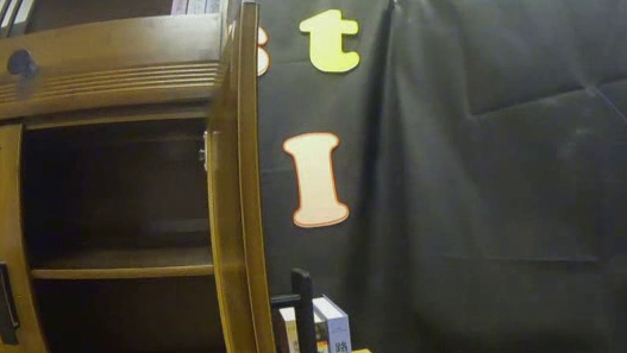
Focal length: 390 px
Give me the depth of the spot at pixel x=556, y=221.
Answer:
57.8 cm
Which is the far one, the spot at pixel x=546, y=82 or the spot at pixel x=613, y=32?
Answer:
The spot at pixel x=546, y=82
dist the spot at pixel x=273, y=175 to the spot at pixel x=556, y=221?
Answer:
77.4 cm
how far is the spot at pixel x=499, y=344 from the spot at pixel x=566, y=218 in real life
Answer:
32.7 cm
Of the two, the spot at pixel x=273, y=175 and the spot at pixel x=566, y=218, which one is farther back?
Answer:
The spot at pixel x=273, y=175
